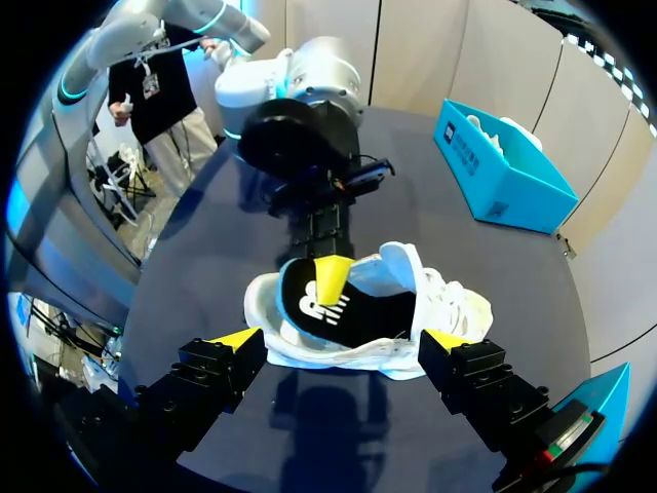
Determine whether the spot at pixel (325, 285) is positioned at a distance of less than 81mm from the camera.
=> nope
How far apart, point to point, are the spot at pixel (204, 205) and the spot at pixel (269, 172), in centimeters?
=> approx 29.4cm
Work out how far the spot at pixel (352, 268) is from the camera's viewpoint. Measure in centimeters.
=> Looks like 19.1cm.
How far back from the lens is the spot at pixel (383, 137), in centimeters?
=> Estimated at 54.0cm.
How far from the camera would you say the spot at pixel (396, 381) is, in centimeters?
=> The depth is 22.4cm.
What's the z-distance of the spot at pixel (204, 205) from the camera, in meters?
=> I'd estimate 0.368m.
